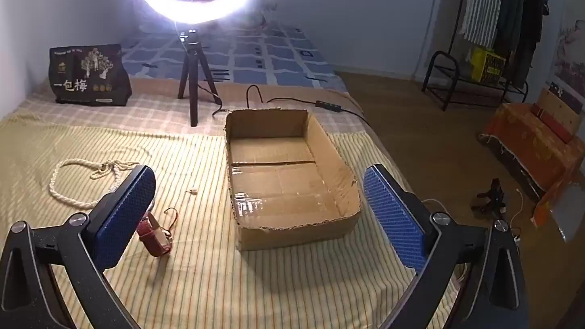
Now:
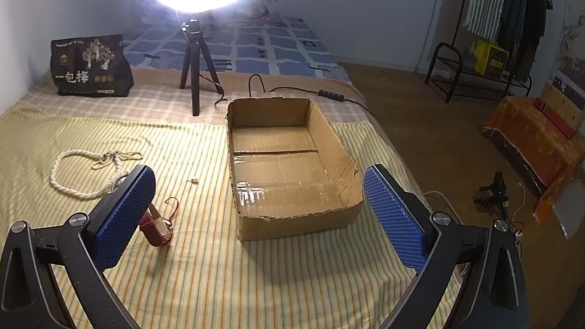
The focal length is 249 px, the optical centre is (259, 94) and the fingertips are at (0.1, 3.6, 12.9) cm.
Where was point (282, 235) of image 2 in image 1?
[280, 245]
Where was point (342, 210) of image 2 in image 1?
[340, 220]
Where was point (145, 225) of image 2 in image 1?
[145, 236]
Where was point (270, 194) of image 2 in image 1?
[268, 204]
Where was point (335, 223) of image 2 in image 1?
[333, 233]
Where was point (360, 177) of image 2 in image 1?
[358, 186]
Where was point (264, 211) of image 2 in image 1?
[262, 221]
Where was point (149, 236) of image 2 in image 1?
[149, 246]
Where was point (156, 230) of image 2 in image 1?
[155, 240]
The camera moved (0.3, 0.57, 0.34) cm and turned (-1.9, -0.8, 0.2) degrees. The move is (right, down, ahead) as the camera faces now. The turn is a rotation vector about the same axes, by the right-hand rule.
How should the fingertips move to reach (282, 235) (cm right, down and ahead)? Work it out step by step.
Same point in image 1: (280, 245)
Lens distortion: too large to triangulate
Depth ≈ 28.2 cm
Right of the camera ≈ 2.9 cm
Down from the camera ≈ 18.1 cm
Offset = (right, down, depth) − fingertips = (2.9, 18.1, 28.2) − (0.1, 3.6, 12.9) = (2.8, 14.5, 15.3) cm
Between the fingers? no
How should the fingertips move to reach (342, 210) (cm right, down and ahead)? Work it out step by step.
Same point in image 1: (340, 220)
Lens distortion: too large to triangulate
Depth ≈ 26.3 cm
Right of the camera ≈ 9.9 cm
Down from the camera ≈ 13.9 cm
Offset = (right, down, depth) − fingertips = (9.9, 13.9, 26.3) − (0.1, 3.6, 12.9) = (9.8, 10.3, 13.4) cm
Between the fingers? no
